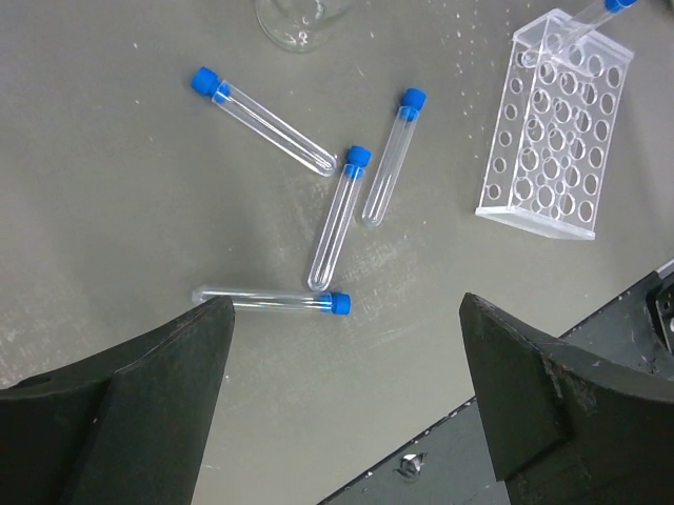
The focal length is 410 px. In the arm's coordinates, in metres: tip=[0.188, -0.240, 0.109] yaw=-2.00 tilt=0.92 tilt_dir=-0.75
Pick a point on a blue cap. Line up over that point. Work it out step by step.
Blue cap: pixel (340, 299)
Going straight down, the gripper lands at: (285, 284)
Error right in the picture ≈ 0.031 m
Error up in the picture ≈ -0.009 m
Picture right, in the arm's axes = (cos(yaw), sin(yaw)) = (cos(-2.00), sin(-2.00)) = (-0.416, -0.909)
Picture up, in the arm's axes = (-sin(yaw), cos(yaw)) = (0.909, -0.416)
Move = error right × picture right + error up × picture up = 0.031 × (-0.416, -0.909) + (-0.009) × (0.909, -0.416) = (-0.021, -0.024) m
Target = tip + move = (0.188, -0.240) + (-0.021, -0.024) = (0.167, -0.264) m
Distance to move = √((-0.021)² + (-0.024)²) = 0.032 m
Lined up before the move (within 0.02 m)? 0.032 ≥ 0.02, so no
